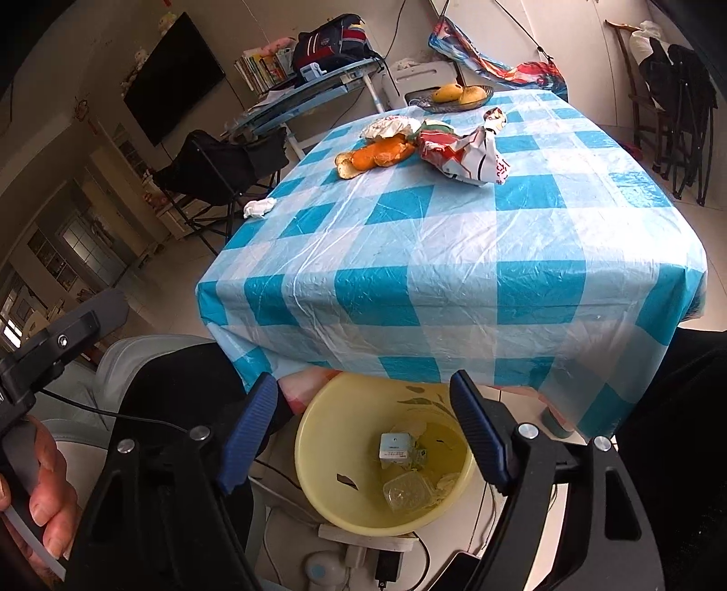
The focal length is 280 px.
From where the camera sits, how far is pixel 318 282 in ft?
0.681

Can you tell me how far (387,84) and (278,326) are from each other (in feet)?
4.309

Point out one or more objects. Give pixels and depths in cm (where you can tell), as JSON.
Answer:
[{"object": "clear plastic bottle", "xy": [407, 491]}, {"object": "red crisp bag", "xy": [464, 155], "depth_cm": 18.5}, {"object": "small carton", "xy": [395, 446], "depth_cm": 38.4}, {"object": "checked tablecloth remain orange peel", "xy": [377, 155], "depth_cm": 29.5}, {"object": "yellow basin", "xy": [303, 437], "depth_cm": 31.9}, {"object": "crumpled tissue", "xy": [259, 207], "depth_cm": 34.4}]

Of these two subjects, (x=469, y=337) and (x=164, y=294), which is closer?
(x=469, y=337)

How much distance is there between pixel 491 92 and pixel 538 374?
1.469 feet

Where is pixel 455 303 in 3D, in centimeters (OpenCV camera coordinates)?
(5.8, -0.1, 16.8)

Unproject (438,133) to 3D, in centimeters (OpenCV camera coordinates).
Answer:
(8.2, -18.8, 25.7)

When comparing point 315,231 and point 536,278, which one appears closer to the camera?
point 536,278

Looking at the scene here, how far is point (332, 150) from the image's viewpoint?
0.442 metres

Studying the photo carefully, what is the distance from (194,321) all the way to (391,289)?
4.409 ft

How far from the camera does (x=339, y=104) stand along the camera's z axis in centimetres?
133.6

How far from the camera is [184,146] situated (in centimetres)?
80.1

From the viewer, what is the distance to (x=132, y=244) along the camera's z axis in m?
3.225

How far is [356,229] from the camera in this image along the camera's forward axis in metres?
0.232

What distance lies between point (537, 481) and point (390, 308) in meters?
0.152

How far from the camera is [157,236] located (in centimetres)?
306.1

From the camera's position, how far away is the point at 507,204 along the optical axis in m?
0.176

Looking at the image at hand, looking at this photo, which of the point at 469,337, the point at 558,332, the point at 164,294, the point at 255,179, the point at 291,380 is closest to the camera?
the point at 558,332
